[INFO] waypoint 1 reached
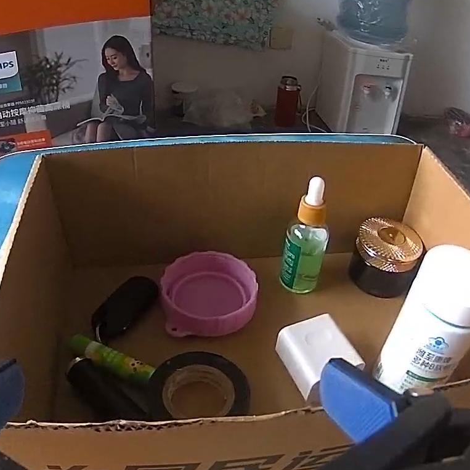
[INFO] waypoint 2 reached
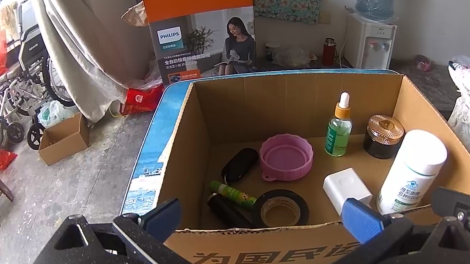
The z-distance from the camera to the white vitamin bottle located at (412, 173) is 215mm.
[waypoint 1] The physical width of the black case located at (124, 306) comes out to 32mm.
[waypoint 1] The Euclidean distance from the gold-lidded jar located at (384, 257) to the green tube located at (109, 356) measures 223mm.
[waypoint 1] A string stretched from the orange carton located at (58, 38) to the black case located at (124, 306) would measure 801mm.
